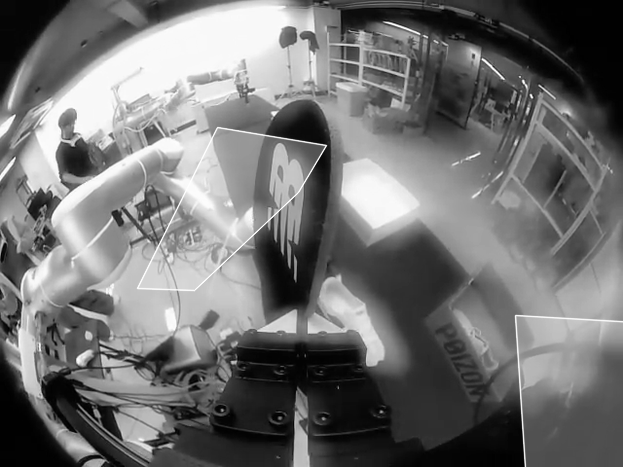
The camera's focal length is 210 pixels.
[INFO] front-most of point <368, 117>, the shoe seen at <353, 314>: The shoe seen at <353, 314>.
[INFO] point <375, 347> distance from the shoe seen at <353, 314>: 0.13 meters.
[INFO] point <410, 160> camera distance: 2.50 meters.
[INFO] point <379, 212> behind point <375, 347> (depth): 0.24 meters.
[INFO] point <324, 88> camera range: 4.28 meters.
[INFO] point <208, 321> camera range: 1.29 meters.
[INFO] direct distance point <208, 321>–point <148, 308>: 0.67 meters.
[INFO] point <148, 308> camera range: 1.34 meters.
